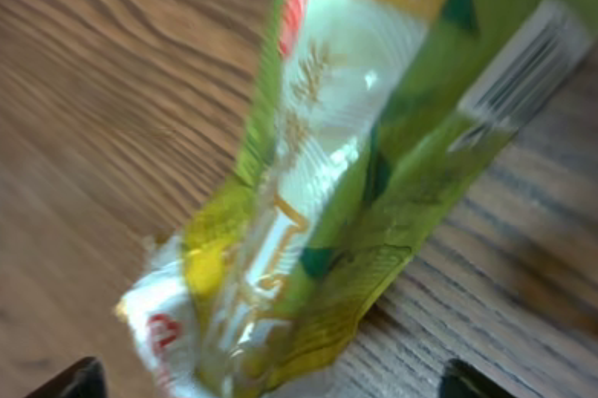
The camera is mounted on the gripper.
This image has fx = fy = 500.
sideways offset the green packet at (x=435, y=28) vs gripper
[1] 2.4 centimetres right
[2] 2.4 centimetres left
[1]
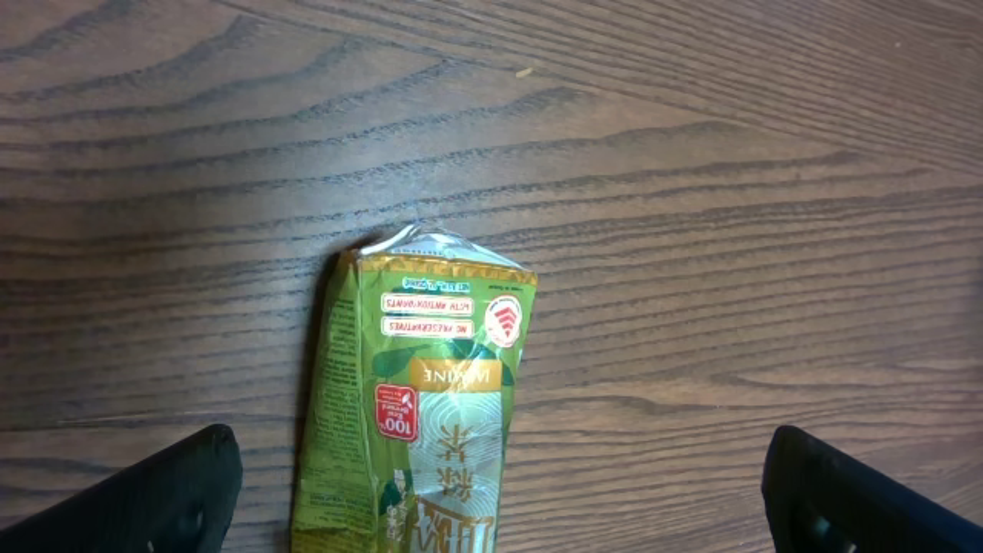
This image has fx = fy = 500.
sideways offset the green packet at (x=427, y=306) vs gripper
1.7 centimetres left
